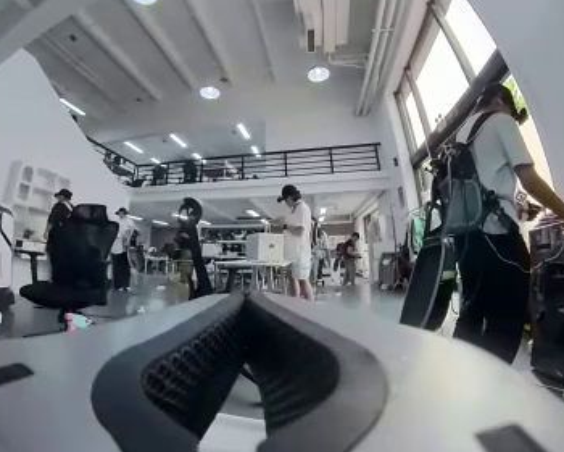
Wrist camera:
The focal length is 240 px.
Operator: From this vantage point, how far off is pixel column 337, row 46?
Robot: 459.6 cm
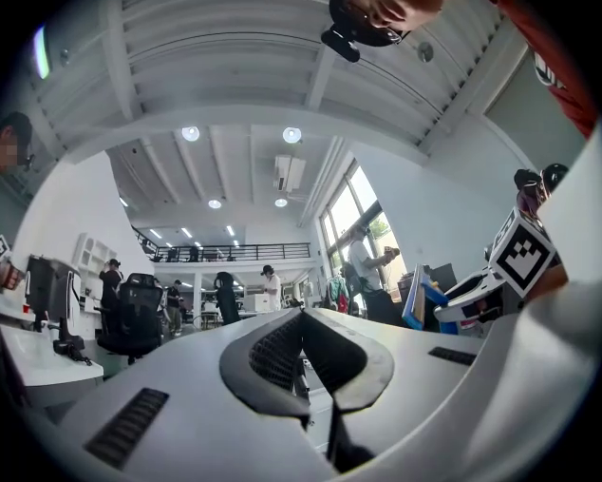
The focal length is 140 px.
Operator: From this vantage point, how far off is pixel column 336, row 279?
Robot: 496.2 cm
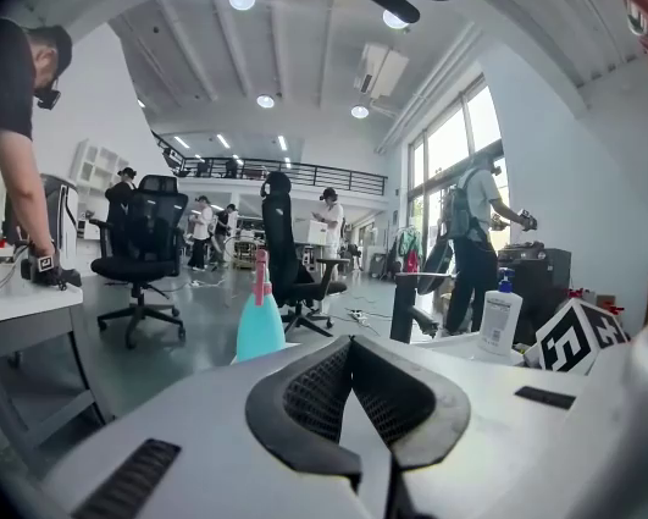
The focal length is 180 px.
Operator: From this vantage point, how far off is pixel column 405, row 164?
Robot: 527.5 cm
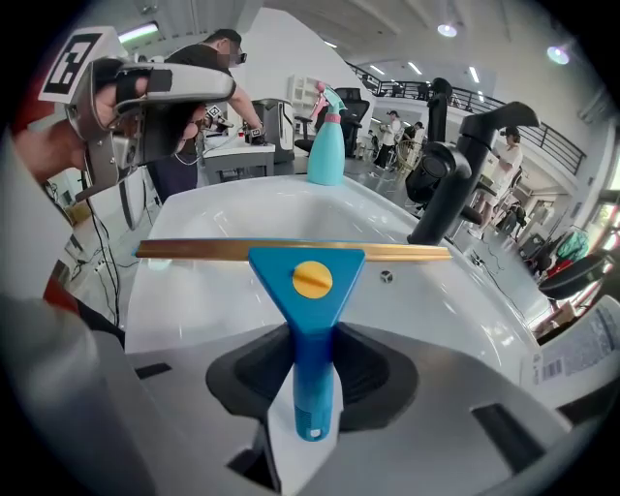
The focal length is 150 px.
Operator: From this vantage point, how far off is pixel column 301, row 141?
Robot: 128.9 cm
